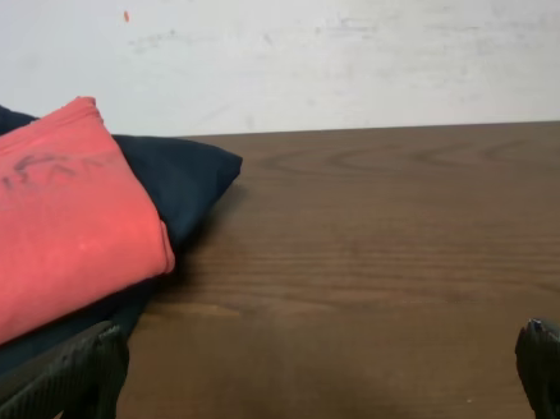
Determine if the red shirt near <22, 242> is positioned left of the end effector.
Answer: yes
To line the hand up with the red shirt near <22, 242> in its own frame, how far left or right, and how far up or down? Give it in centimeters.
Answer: left by 17.7 and down by 5.8
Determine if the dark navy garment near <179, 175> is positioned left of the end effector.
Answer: yes
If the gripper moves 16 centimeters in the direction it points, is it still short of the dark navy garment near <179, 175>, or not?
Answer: yes
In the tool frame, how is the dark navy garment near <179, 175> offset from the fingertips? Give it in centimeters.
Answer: left by 12.8, down by 7.3 and forward by 26.8
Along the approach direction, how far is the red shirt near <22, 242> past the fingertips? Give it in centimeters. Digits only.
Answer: 13.4
